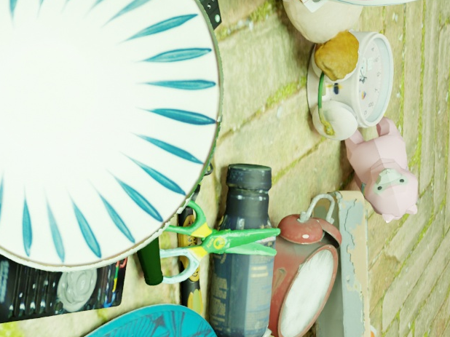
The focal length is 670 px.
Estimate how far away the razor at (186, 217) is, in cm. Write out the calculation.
Edges: (210, 163), (199, 314)
Actual size across the view ≈ 12.7 cm
Size in pixels = √((210 - 199)² + (314 - 163)²) = 151 px
Distance = focal length · actual size / size in pixels = 670 · 12.7 / 151 = 56.4 cm
